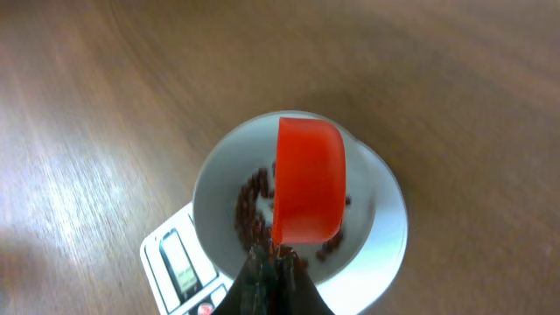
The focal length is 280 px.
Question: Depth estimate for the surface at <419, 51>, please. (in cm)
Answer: About 31.4 cm

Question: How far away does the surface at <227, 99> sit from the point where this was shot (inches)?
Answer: About 13.5 in

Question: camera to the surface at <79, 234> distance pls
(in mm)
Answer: About 305 mm

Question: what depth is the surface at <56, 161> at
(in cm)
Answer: About 36.1 cm

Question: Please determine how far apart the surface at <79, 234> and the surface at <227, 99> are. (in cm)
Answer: About 22.2 cm

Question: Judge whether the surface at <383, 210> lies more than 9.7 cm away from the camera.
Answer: Yes

